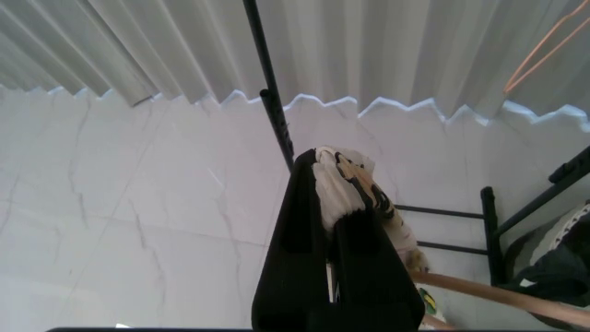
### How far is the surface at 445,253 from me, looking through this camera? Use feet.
Roughly 3.7 ft

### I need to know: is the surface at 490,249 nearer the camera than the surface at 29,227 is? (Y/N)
Y

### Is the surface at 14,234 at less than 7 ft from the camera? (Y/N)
Y

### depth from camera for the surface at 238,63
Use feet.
Roughly 4.9 ft

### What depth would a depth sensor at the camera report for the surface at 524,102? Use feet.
Roughly 4.4 ft

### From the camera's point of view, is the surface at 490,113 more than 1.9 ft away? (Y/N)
Y

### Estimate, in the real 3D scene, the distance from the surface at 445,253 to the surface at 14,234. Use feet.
Roughly 6.4 ft

